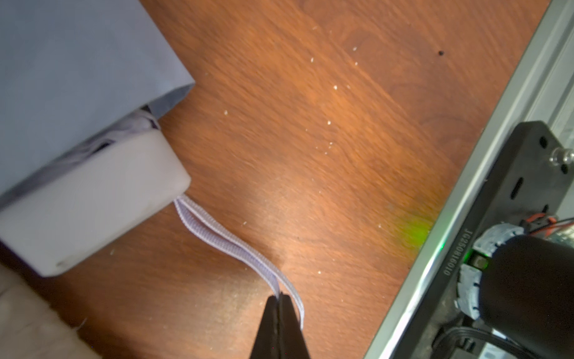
<question>what depth is the surface at 232,66 at
1: 30 millimeters 2: 94 millimeters 3: 53 millimeters 4: 169 millimeters</question>
<answer>2: 94 millimeters</answer>
<question>depth from camera for the surface at 344,221
1: 124 millimeters 2: 626 millimeters 3: 213 millimeters 4: 365 millimeters</question>
<answer>1: 124 millimeters</answer>
<question>Tell me the distance from the camera to the surface at 182,202.
1: 180 millimeters 2: 93 millimeters</question>
<answer>2: 93 millimeters</answer>
<question>The surface at 447,302 and the surface at 157,326: which one is nearer to the camera?
1: the surface at 157,326 2: the surface at 447,302</question>
<answer>1: the surface at 157,326</answer>
<question>what's the real distance the surface at 157,326 to the surface at 447,302
1: 309 millimeters 2: 173 millimeters</question>
<answer>2: 173 millimeters</answer>
